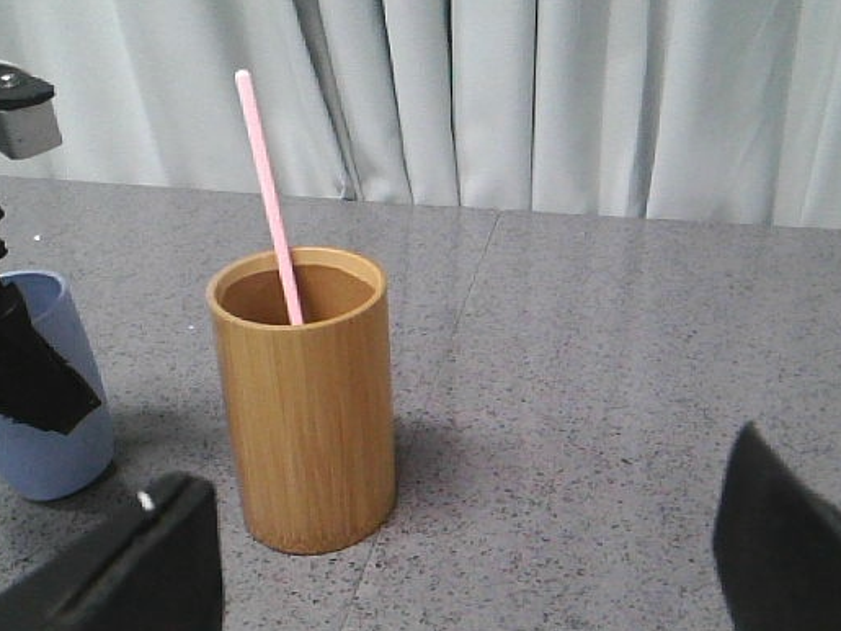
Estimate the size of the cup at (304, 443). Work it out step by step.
Actual size ≈ 14.9 cm
Edges: (295, 249), (310, 553)
Size in the image = sqrt((310 - 295)^2 + (553 - 249)^2) = 304 px
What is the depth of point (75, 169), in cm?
86.7
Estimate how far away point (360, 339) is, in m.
0.353
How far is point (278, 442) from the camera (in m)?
0.364
